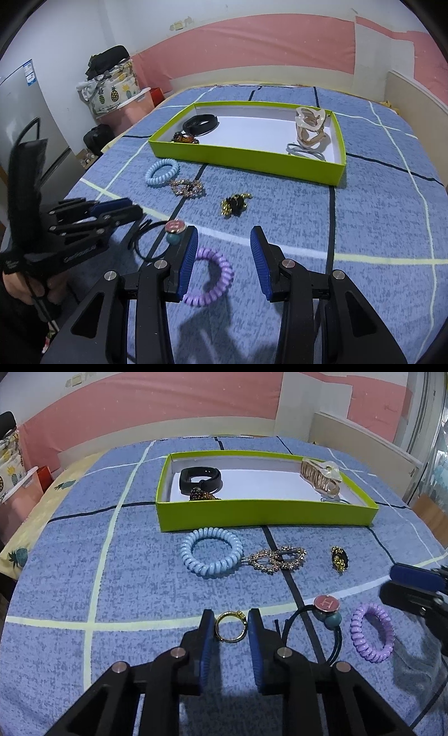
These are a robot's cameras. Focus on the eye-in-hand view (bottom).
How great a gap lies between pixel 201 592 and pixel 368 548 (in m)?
0.198

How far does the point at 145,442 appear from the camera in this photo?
41.1cm

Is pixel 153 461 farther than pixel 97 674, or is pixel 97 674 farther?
pixel 153 461

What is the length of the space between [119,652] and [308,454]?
1.665 ft

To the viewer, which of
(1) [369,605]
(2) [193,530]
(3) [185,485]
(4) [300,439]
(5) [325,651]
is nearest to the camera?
(5) [325,651]

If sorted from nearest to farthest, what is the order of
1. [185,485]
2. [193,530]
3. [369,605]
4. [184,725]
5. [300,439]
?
[184,725] < [369,605] < [193,530] < [185,485] < [300,439]

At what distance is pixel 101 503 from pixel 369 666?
33.7 centimetres

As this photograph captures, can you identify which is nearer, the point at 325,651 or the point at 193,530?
the point at 325,651

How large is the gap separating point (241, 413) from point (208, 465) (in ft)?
3.994

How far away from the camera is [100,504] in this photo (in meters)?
0.221

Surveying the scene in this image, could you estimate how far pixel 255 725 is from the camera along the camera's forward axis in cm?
7.8

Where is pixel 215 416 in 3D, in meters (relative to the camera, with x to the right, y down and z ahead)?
(-0.066, -0.970, 1.123)

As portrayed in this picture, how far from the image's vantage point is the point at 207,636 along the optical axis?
3.55 inches

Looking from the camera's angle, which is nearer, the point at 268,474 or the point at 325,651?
the point at 325,651

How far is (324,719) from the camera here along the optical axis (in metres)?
0.076

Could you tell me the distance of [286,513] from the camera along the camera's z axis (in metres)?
0.186

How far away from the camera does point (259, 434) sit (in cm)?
126.4

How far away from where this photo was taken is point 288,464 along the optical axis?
11.63 inches

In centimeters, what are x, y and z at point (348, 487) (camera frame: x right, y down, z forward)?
(19.9, -11.2, 25.7)

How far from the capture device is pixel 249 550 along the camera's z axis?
172mm

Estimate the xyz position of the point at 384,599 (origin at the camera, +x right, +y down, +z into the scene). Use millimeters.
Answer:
(116, 31, 103)
